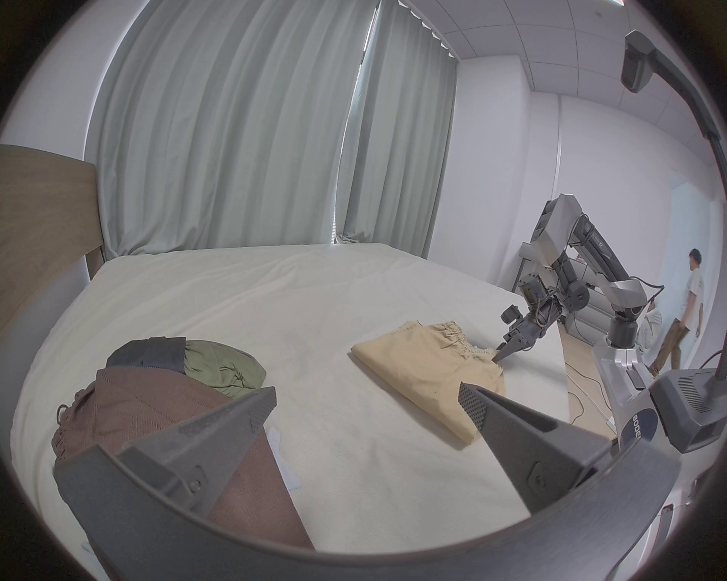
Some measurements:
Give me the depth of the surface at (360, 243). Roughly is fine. ~65 in
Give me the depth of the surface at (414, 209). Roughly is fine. ~75 in
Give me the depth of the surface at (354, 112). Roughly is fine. ~43 in
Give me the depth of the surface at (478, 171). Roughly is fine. ~69 in
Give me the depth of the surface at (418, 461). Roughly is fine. ~8 in
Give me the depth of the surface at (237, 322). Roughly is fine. ~15 in
